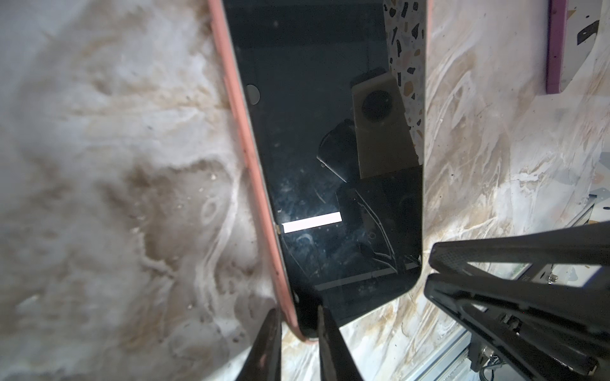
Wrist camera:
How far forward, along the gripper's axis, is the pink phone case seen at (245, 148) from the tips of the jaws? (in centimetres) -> 1.1 cm.
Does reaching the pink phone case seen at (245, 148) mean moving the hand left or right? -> Pretty sure it's left.
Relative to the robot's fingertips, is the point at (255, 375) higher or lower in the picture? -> The point at (255, 375) is lower in the picture.
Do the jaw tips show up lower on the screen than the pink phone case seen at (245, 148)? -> Yes.
